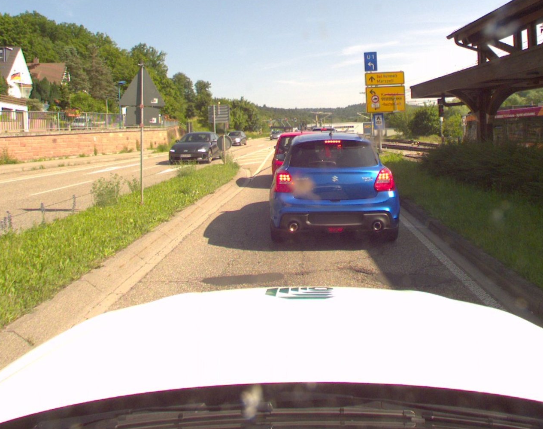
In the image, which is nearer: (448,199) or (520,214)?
(520,214)

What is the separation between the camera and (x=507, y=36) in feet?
35.2

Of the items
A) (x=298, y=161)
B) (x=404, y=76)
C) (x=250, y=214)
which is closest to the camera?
(x=298, y=161)

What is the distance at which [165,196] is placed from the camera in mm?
8577

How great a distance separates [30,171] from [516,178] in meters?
17.0

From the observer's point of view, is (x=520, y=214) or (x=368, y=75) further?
(x=368, y=75)

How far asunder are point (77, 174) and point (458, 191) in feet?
45.1

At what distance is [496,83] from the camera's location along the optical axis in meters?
10.7

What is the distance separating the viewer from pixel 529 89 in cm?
1188

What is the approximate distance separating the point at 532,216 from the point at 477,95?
24.7 ft

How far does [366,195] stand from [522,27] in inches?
334

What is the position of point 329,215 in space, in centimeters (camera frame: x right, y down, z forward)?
(76, 0, 538)

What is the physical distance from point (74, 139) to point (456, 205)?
74.0ft

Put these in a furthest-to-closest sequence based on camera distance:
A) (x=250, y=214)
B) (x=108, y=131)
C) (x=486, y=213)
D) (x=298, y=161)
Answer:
(x=108, y=131) → (x=250, y=214) → (x=486, y=213) → (x=298, y=161)

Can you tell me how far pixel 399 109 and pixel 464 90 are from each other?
6140mm

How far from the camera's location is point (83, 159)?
22.1 metres

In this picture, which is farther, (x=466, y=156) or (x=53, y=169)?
(x=53, y=169)

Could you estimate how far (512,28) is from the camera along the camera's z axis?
993cm

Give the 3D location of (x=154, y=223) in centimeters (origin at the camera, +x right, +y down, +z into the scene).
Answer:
(-172, 9, 646)

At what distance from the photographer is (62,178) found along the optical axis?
14718mm

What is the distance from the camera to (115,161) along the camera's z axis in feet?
74.1

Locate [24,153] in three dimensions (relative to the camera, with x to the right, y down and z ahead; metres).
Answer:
(-11.80, -2.97, 20.49)

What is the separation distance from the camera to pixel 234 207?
334 inches
